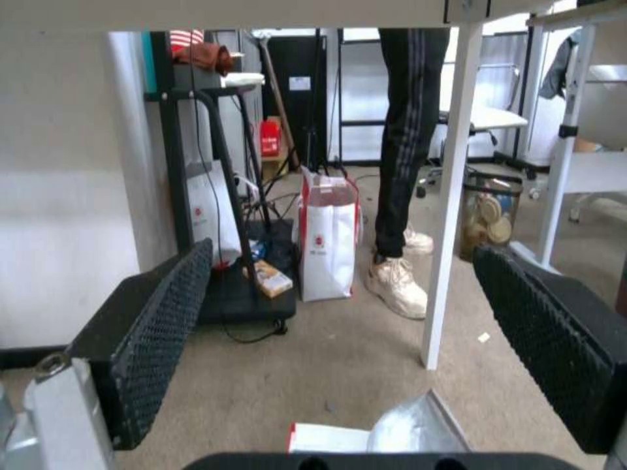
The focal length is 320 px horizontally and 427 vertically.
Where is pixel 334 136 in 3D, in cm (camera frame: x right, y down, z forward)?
(18.3, -66.9, 281.0)

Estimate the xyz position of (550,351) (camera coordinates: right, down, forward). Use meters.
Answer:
(0.064, 0.023, 0.084)

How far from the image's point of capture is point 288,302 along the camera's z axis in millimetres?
1026

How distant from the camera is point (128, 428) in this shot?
64mm

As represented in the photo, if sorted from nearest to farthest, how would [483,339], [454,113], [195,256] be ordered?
[195,256] < [454,113] < [483,339]

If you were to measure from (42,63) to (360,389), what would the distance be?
3.142 ft

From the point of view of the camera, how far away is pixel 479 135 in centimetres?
284.2

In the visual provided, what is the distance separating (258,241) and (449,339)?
30.44 inches

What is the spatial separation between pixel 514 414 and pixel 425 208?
137.6 cm

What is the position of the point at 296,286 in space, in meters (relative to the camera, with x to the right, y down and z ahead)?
(-0.067, 0.147, 1.238)

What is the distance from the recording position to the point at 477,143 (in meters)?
2.86

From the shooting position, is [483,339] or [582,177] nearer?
[483,339]

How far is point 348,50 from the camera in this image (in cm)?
263.4

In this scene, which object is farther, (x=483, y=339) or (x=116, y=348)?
(x=483, y=339)

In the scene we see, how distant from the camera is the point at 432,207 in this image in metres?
2.06

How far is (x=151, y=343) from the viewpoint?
0.07m

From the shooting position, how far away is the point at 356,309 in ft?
3.71

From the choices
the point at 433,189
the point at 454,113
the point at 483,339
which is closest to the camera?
the point at 454,113

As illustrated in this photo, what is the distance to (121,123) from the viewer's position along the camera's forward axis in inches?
30.75

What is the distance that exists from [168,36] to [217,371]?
698 mm

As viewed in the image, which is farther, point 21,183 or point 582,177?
point 582,177

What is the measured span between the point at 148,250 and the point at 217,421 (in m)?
0.42

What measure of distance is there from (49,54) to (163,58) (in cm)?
23.9
